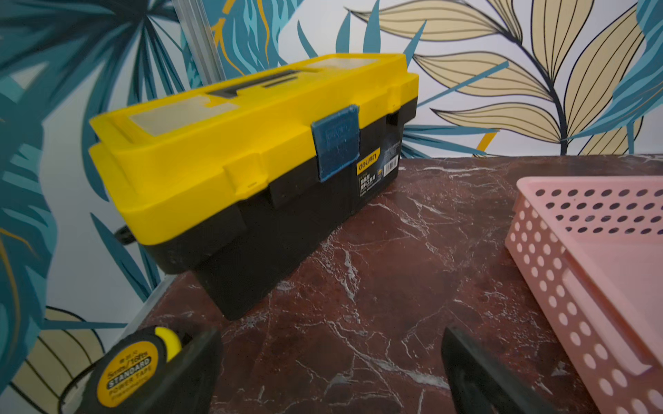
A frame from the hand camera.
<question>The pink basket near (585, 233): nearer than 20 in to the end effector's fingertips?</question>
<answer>yes</answer>
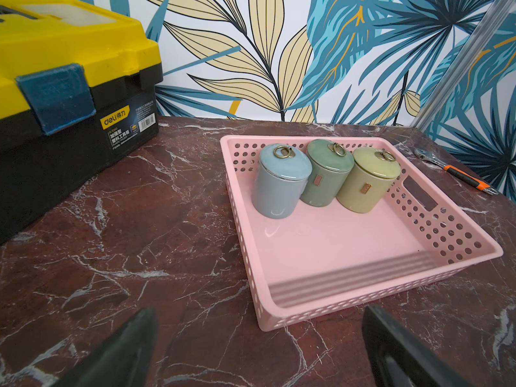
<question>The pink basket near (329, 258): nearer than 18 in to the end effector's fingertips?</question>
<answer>yes</answer>
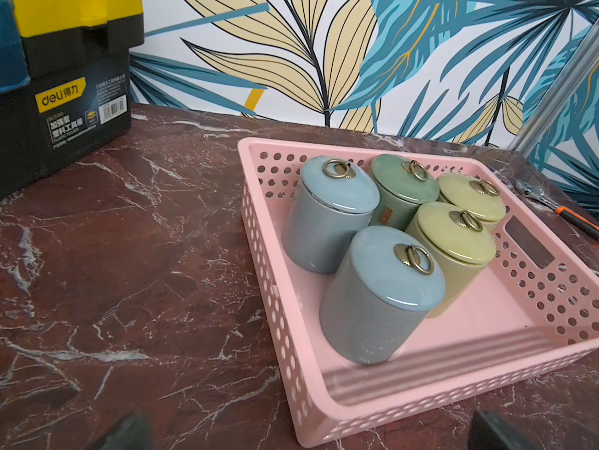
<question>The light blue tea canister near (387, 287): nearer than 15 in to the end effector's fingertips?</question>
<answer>yes</answer>
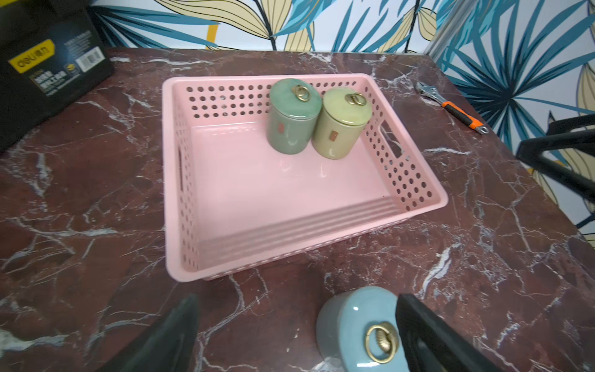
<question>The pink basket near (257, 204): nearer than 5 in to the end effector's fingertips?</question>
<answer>no</answer>
